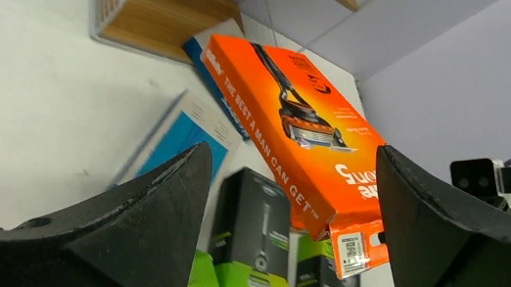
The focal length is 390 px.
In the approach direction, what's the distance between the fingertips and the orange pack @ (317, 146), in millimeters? 49 millimeters
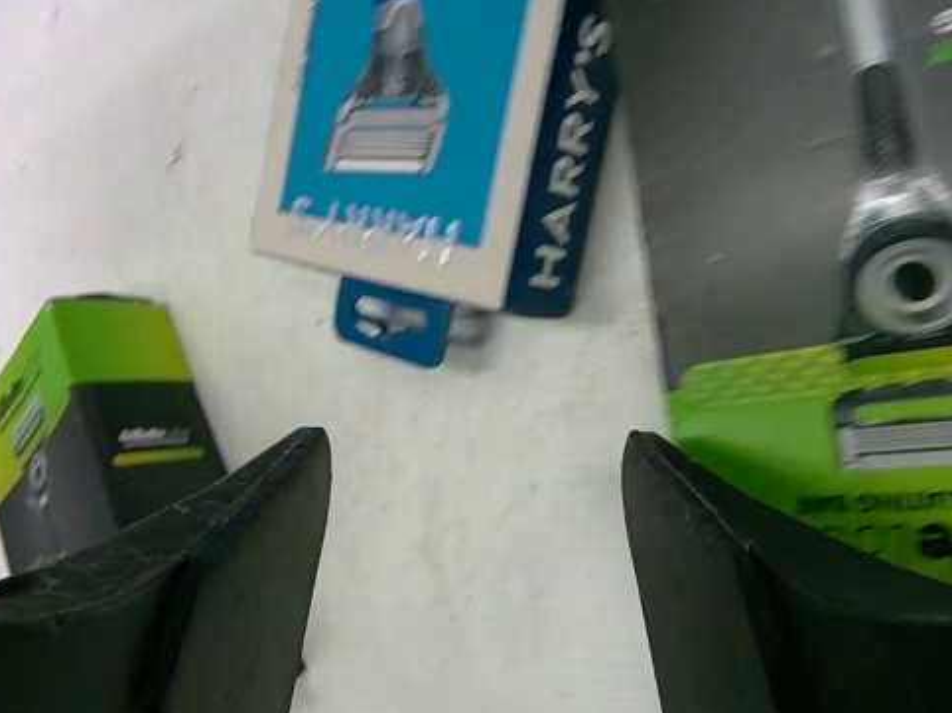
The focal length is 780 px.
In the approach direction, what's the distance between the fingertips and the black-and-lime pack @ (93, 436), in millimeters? 83 millimeters
